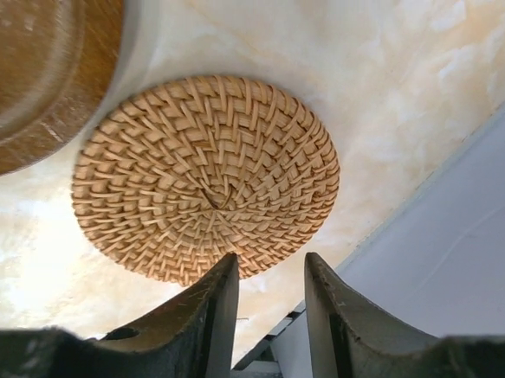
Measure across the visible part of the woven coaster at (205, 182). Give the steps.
True size ≈ 9.5 cm
Opposite edges: (73, 196), (337, 162)
Size in pixels = sqrt((337 - 73)^2 + (196 - 162)^2) = 266 px
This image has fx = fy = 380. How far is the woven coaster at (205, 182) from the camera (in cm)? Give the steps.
Depth = focal length * true size / size in pixels = 380 * 9.5 / 266 = 13.6 cm
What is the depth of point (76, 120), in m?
0.10
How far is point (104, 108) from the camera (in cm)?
11.2
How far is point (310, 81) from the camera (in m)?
0.12
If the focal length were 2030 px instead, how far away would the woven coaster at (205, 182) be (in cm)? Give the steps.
Depth = focal length * true size / size in pixels = 2030 * 9.5 / 266 = 72.5 cm
